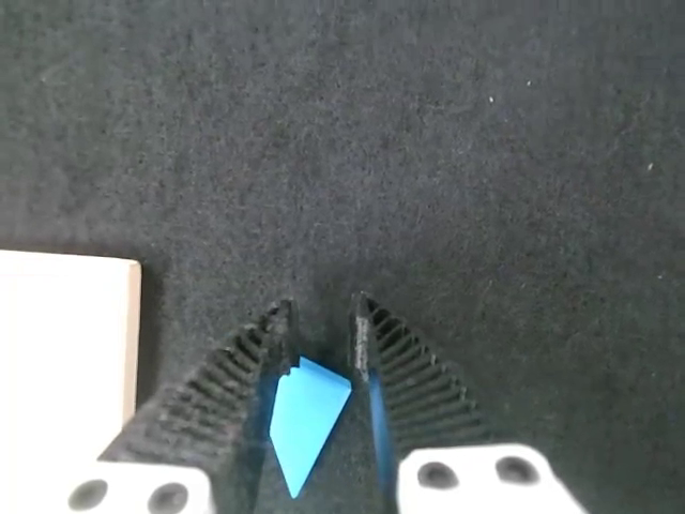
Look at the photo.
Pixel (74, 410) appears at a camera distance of 137 millimeters.
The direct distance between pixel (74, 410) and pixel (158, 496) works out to 82 millimeters.
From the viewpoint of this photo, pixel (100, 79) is 134 millimeters away.
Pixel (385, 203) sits 136 millimeters from the camera.
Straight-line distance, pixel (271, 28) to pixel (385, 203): 57 millimeters.
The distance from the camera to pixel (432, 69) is 134 millimeters.
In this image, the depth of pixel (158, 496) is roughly 71 millimeters.
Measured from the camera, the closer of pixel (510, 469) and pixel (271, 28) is pixel (510, 469).
